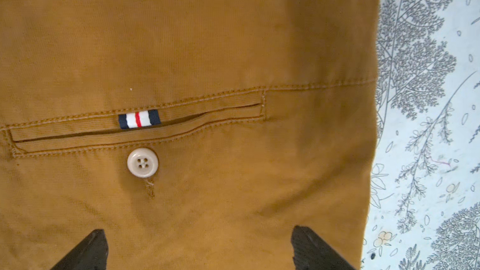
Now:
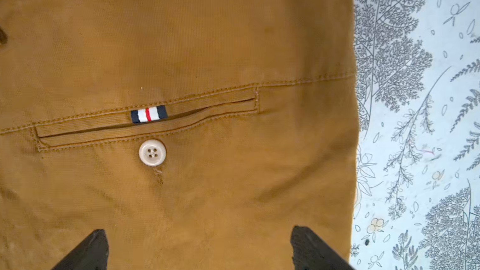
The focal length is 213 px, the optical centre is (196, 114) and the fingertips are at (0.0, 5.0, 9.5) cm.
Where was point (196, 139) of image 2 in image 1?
[193, 148]
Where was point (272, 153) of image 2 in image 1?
[277, 164]
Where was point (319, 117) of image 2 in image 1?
[333, 126]
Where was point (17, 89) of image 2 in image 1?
out of view
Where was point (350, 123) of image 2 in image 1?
[367, 134]
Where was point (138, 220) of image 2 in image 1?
[126, 235]
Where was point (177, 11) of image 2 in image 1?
[172, 0]
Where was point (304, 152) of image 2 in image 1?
[314, 164]
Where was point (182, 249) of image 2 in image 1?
[175, 265]
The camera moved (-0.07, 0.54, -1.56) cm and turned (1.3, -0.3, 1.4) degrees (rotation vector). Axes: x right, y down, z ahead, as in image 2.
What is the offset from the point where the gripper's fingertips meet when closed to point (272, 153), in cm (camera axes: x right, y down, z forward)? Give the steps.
Match in image 1: (277, 164)
Lens distortion: small
Corrected for the turn = (277, 164) rotated by (-1.3, 0.3, -1.4) degrees = (280, 167)
Shift in y = 167 - 153 = 14 px
Pixels from centre = 167 - 114 = 53 px
Depth = (focal length × move down - pixels from centre × move ahead) / shift = (213 × 0.54 - 53 × (-1.56)) / 14 = (115.02 - (-82.68)) / 14 = 197.7 / 14 = 14.1 cm
Right of the camera ≈ 5.0 cm
Down from the camera ≈ 2.4 cm
Offset = (right, down, depth) - fingertips = (5.0, 2.4, 14.1) - (0.0, 5.0, 9.5) = (5.0, -2.6, 4.6) cm
Is that point where the fingertips would close? no
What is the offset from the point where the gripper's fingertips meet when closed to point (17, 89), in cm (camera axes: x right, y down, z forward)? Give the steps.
Match in image 1: out of view, so can't triangulate
Depth by eye ≈ 11.9 cm
Right of the camera = (x - centre x) × depth / focal length = (17 - 196) × 11.9 / 213 = -10.0 cm
Down from the camera = (y - centre y) × depth / focal length = (89 - 114) × 11.9 / 213 = -1.4 cm
Offset = (right, down, depth) - fingertips = (-10.0, -1.4, 11.9) - (0.0, 5.0, 9.5) = (-10.0, -6.4, 2.4) cm
Is that point where the fingertips would close? no
